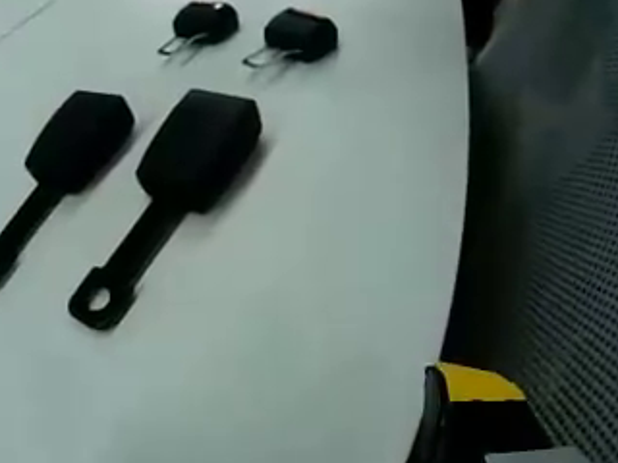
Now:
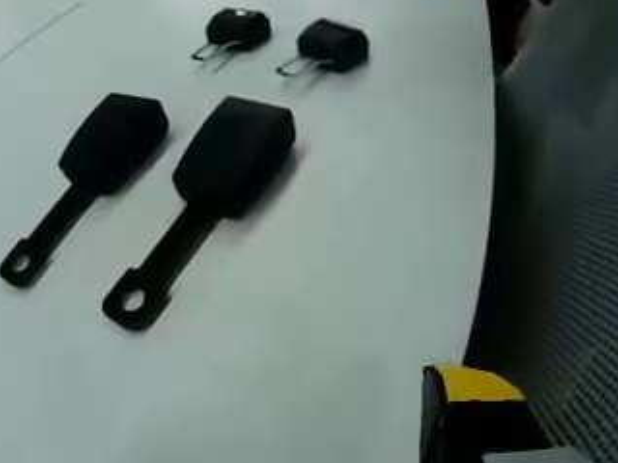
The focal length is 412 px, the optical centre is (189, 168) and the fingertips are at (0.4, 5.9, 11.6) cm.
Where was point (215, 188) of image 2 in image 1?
[179, 181]
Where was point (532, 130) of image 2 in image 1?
[507, 118]
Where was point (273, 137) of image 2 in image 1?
[238, 129]
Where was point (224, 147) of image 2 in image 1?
[189, 141]
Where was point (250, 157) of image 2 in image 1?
[215, 150]
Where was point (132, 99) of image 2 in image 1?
[96, 95]
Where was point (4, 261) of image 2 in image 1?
out of view
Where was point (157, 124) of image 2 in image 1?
[122, 120]
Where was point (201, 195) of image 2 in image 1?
[166, 190]
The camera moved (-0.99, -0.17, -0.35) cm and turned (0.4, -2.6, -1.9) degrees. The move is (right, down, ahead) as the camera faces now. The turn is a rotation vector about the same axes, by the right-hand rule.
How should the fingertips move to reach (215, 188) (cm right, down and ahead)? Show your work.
In image 1: (179, 181)
Lens distortion: small
Without the rotation = (179, 181) rotated by (-0.4, 2.6, 1.9) degrees = (197, 184)
Disparity in x = 197 - 215 = -18 px
Pixels from centre = 197 - 189 = 8 px
Depth = (focal length · move right - pixels from centre · move ahead) / disparity = (412 · (-0.99) - 8 · (-0.35)) / (-18) = (-407.88 - (-2.8)) / (-18) = -405.08 / (-18) = 22.5 cm
Right of the camera = (x - centre x) · depth / focal length = (215 - 189) · 22.5 / 412 = 1.4 cm
Down from the camera = (y - centre y) · depth / focal length = (188 - 168) · 22.5 / 412 = 1.1 cm
From the fingertips = (right, down, depth) - fingertips = (1.4, 1.1, 22.5) - (0.4, 5.9, 11.6) = (1.0, -4.8, 10.9) cm
Would closing now pinch that exact spot? no
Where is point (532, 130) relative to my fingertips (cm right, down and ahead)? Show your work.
In image 1: (507, 118)
Lens distortion: too large to triangulate
Depth ≈ 21.3 cm
Right of the camera ≈ 23.9 cm
Down from the camera ≈ -2.7 cm
From the fingertips = (right, down, depth) - fingertips = (23.9, -2.7, 21.3) - (0.4, 5.9, 11.6) = (23.5, -8.6, 9.7) cm
Would closing now pinch that exact spot? no
